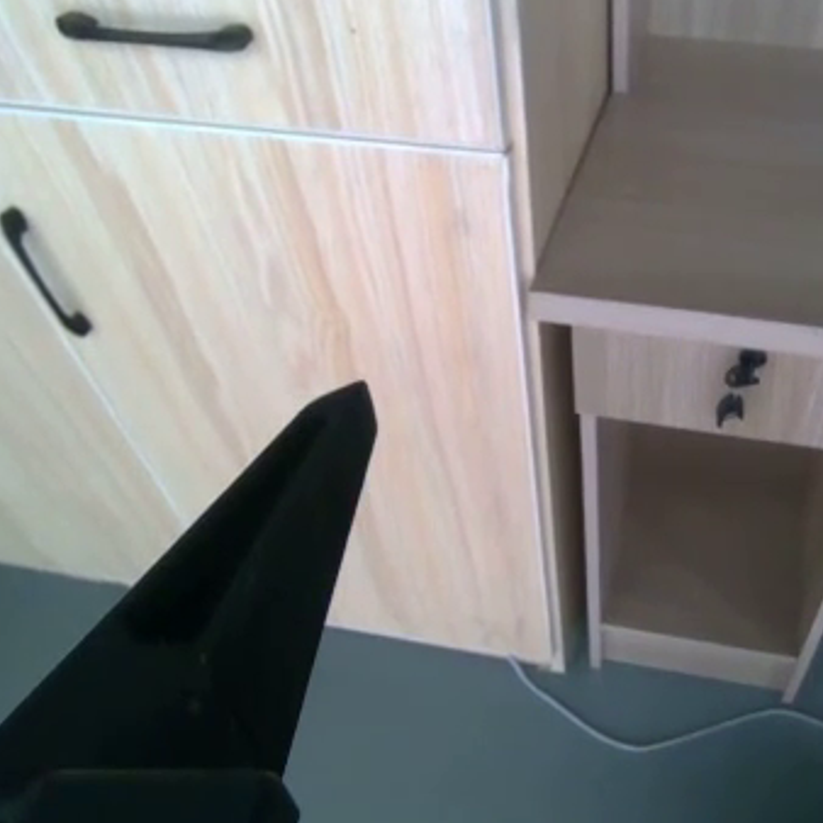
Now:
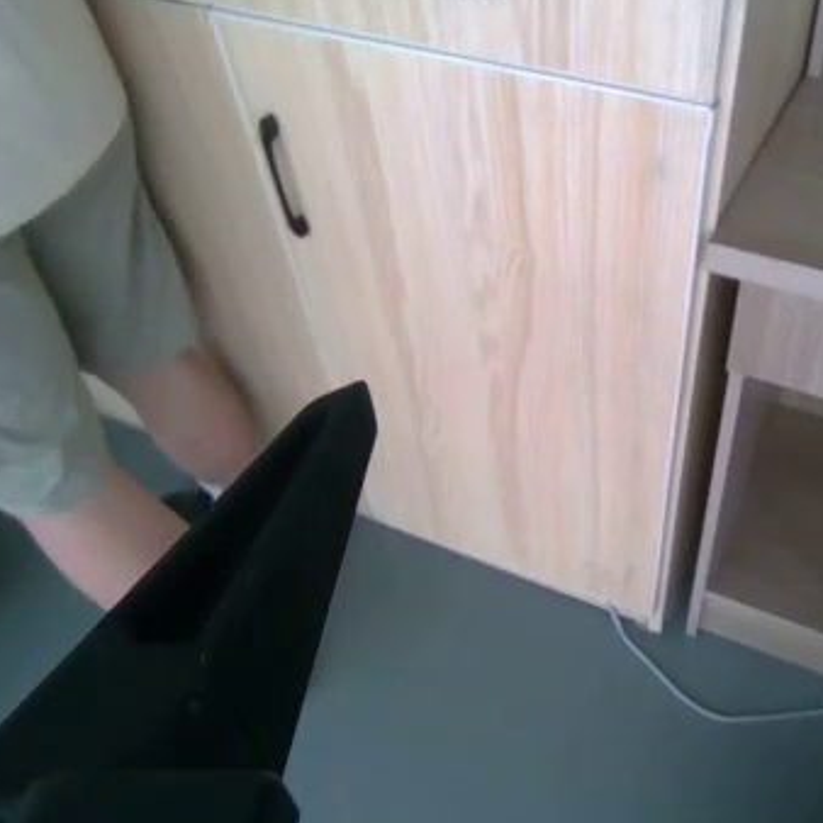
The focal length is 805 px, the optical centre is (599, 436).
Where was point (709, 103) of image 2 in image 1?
[501, 149]
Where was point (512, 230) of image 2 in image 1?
[318, 301]
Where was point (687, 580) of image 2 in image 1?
[581, 617]
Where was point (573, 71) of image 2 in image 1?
[346, 131]
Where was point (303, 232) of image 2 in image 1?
[84, 330]
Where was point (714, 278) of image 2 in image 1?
[544, 326]
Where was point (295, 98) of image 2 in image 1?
[37, 187]
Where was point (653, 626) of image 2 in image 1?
[556, 667]
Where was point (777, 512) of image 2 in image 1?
[662, 527]
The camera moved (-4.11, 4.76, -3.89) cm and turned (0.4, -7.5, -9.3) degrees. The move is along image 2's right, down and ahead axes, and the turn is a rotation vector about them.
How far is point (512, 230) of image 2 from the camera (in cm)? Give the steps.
In image 1: (318, 301)
Lens distortion: small
With the camera's turn undone = (318, 301) rotated by (-0.4, 7.5, 9.3) degrees = (455, 277)
Shift in x = 455 - 512 = -57 px
Pixels from centre = 455 - 599 = -144 px
Depth = (focal length * move right - pixels from centre * move ahead) / shift = (805 * (-4.11) - (-144) * (-3.89)) / (-57) = (-3308.55 - 560.16) / (-57) = -3868.71 / (-57) = 67.9 cm
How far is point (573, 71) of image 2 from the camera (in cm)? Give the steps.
In image 1: (346, 131)
Lens distortion: small
With the camera's turn undone = (346, 131) rotated by (-0.4, 7.5, 9.3) degrees = (508, 118)
Shift in x = 508 - 573 = -65 px
Pixels from centre = 508 - 599 = -91 px
Depth = (focal length * move right - pixels from centre * move ahead) / shift = (805 * (-4.11) - (-91) * (-3.89)) / (-65) = (-3308.55 - 353.99) / (-65) = -3662.54 / (-65) = 56.3 cm
